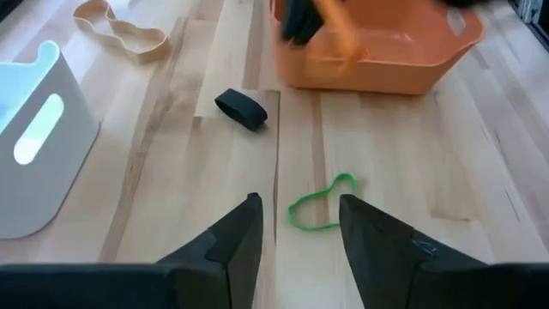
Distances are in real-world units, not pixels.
range the spot at (280, 176) to the spot at (121, 36):
10.8 inches
depth offset the spot at (121, 36) relative to the spot at (340, 116):
1.9 inches
the spot at (220, 83) minus the spot at (280, 176) depth:
2.4 inches
